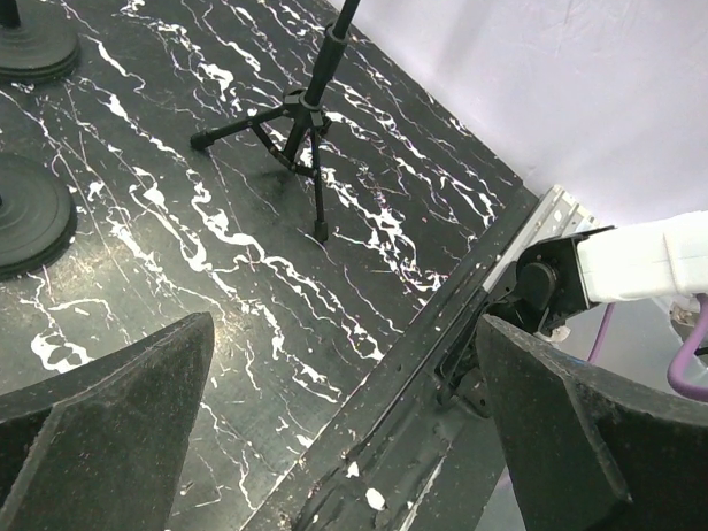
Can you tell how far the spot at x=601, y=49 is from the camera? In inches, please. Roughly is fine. The depth is 21 in.
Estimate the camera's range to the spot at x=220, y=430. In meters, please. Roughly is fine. It's about 0.34 m away.
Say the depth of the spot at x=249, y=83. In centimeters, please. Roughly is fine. It's 53 cm away.
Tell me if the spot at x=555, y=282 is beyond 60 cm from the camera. no
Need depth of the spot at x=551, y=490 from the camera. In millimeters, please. Somewhere near 97 mm.
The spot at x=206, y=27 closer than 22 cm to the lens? no
